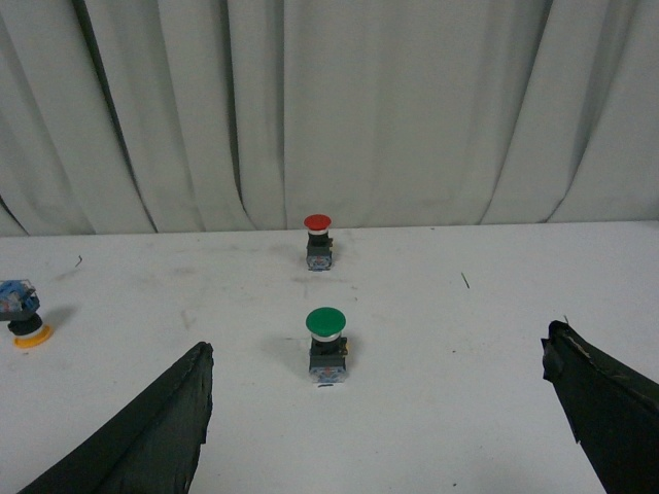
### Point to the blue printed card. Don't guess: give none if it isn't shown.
none

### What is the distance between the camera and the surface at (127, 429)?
Depth: 70 mm.

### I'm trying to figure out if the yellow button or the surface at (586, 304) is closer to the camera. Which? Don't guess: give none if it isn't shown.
Should be the yellow button.

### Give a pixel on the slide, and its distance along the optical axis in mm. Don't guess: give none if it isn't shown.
none

